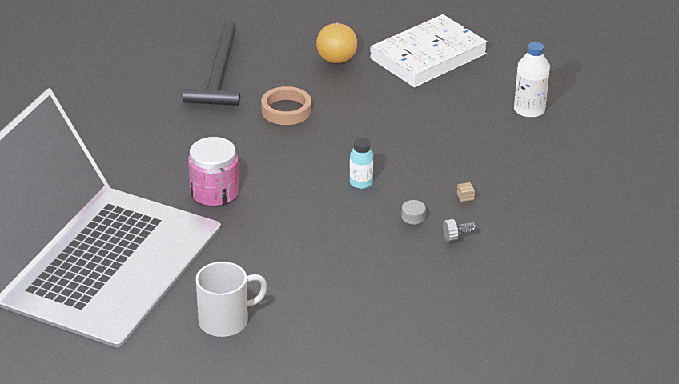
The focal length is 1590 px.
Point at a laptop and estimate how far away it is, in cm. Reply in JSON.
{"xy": [82, 234], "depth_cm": 278.8}
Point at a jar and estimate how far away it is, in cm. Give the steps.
Position in the image: (213, 171)
Endpoints: (211, 137), (215, 205)
Size in the image = sqrt((215 - 211)**2 + (205 - 137)**2) = 68 px
Actual size ~ 12.2 cm
Depth = focal length * actual size / size in the image = 1590 * 12.2 / 68 = 285.3 cm
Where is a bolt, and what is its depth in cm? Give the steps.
Position in the image: (456, 230)
Endpoints: (443, 231), (474, 226)
Size in the image = sqrt((474 - 443)**2 + (231 - 226)**2) = 31 px
Actual size ~ 5.7 cm
Depth = focal length * actual size / size in the image = 1590 * 5.7 / 31 = 292.4 cm
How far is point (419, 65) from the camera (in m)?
3.19
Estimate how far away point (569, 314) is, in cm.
265.3
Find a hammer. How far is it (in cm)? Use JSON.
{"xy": [216, 75], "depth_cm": 316.4}
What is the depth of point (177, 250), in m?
2.76
